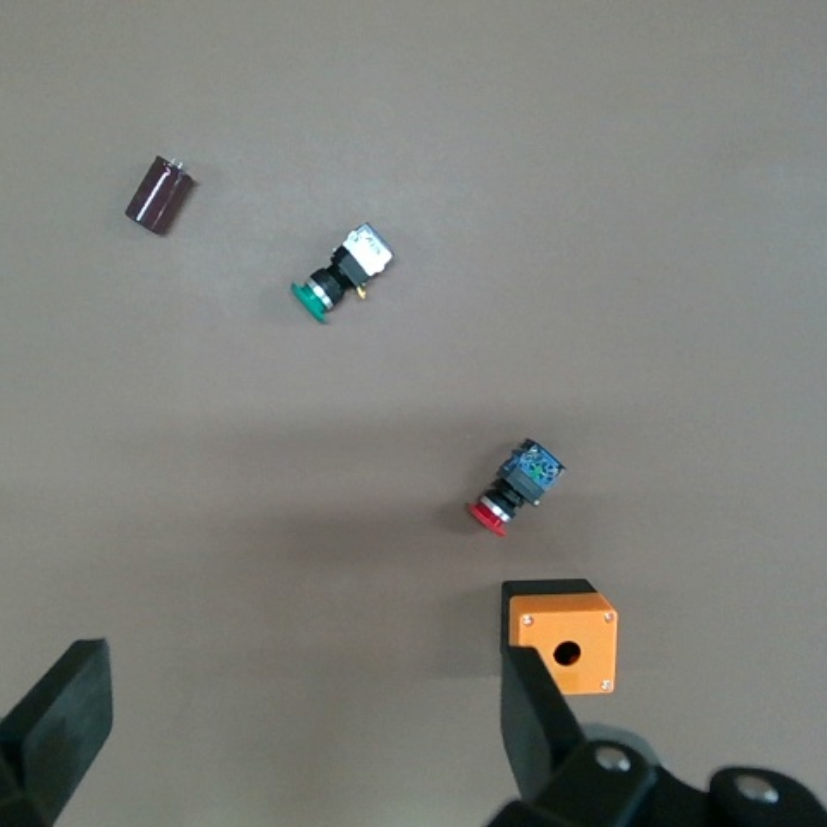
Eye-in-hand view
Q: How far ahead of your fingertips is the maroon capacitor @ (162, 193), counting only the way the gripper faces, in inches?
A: 14.2 in or so.
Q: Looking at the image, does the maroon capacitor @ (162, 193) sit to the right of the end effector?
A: No.
